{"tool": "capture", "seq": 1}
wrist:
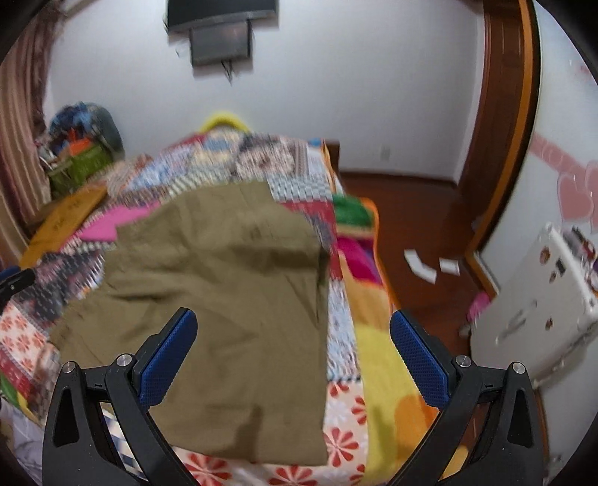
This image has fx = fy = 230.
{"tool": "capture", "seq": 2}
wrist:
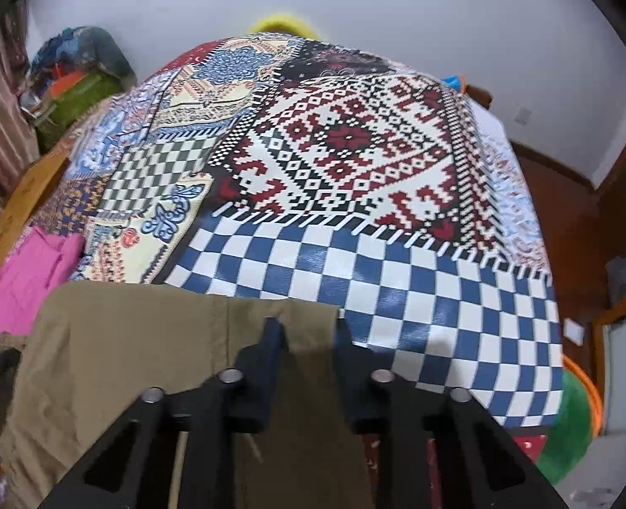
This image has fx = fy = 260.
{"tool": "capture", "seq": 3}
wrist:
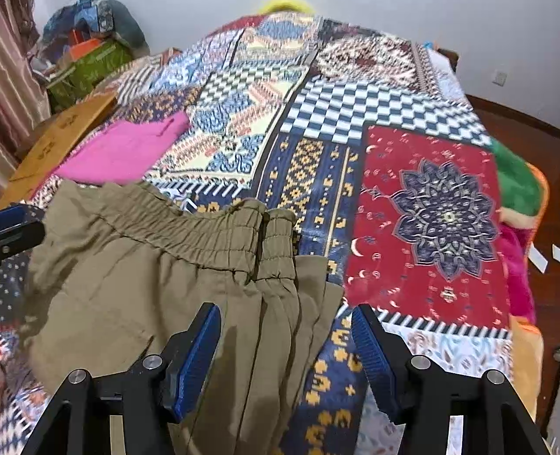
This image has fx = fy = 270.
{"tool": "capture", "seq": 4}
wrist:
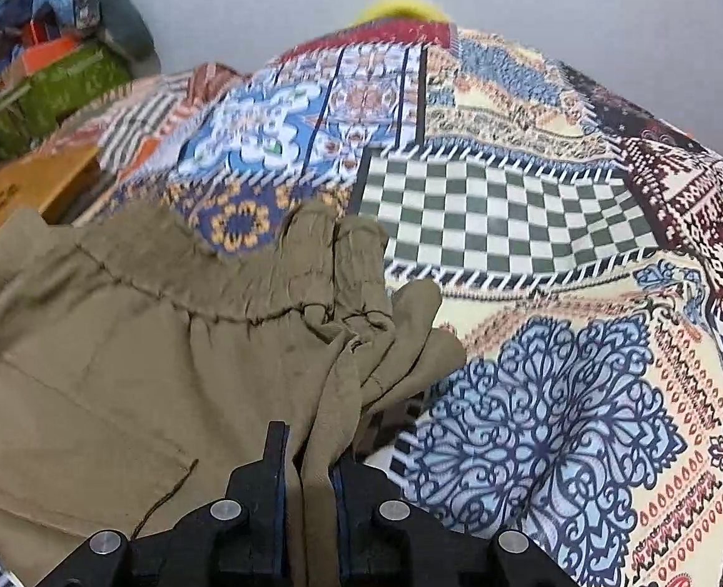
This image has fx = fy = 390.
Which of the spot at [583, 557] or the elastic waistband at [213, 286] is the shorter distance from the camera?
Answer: the spot at [583, 557]
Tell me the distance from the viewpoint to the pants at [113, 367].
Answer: 0.160m
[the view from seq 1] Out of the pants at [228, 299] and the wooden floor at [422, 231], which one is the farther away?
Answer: the wooden floor
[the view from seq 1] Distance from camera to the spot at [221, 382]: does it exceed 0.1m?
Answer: yes
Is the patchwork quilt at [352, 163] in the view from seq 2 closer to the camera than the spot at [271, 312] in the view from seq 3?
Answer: no
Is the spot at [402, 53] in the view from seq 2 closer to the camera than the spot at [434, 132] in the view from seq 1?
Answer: yes
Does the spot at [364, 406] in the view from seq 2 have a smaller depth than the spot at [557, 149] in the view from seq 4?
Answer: yes
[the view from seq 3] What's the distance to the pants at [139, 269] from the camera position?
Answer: 0.167m
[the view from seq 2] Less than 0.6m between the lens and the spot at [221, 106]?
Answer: yes
